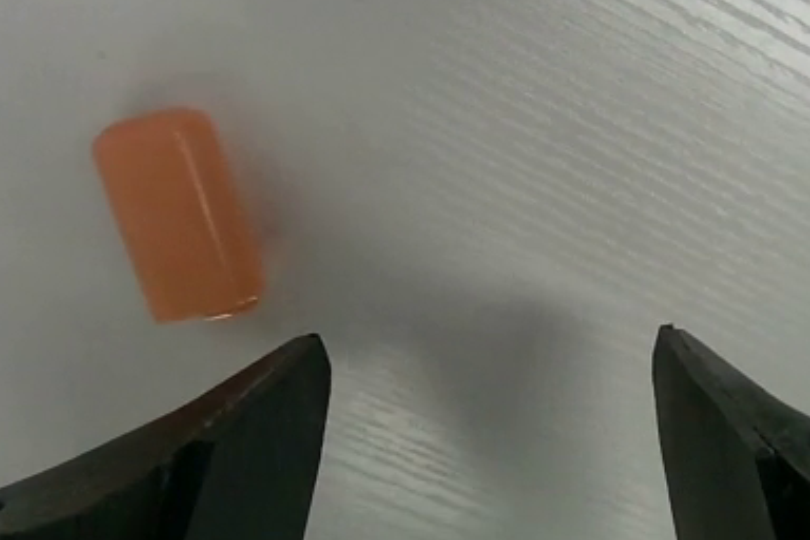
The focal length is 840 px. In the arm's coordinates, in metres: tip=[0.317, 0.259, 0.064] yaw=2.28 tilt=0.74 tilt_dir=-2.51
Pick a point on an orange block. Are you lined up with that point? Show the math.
Orange block: at (161, 161)
Spot straight below the gripper: (484, 311)
Error right in the picture ≈ -0.062 m
Error up in the picture ≈ 0.034 m
Picture right, in the arm's axes = (cos(yaw), sin(yaw)) = (cos(2.28), sin(2.28)) = (-0.651, 0.759)
Picture up, in the arm's axes = (-sin(yaw), cos(yaw)) = (-0.759, -0.651)
Move = error right * picture right + error up * picture up = -0.062 * (-0.651, 0.759) + 0.034 * (-0.759, -0.651) = (0.015, -0.069) m
Target = tip + move = (0.317, 0.259) + (0.015, -0.069) = (0.332, 0.190) m
Length of the move = sqrt(0.015^2 + (-0.069)^2) = 0.071 m
Lined up (within 0.02 m)? 0.071 >= 0.02, so no
